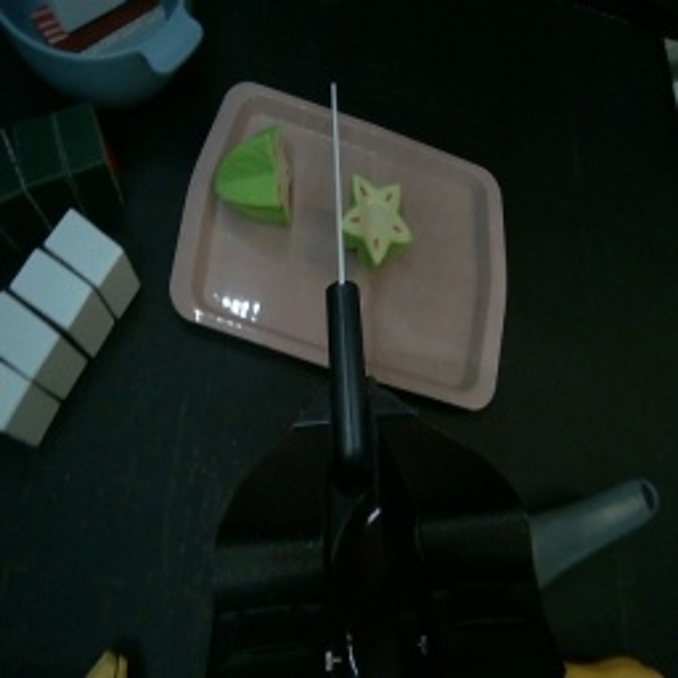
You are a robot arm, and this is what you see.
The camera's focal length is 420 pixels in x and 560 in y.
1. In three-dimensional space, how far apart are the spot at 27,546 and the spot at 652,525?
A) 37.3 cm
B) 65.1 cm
A
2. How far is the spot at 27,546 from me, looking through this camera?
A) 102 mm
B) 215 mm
B
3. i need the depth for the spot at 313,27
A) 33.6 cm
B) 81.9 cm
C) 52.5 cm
A
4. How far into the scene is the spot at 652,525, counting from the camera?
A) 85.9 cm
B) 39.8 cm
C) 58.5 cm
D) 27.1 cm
D
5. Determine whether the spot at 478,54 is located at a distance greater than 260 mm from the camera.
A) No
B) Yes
B
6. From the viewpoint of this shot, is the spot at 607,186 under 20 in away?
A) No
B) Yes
B
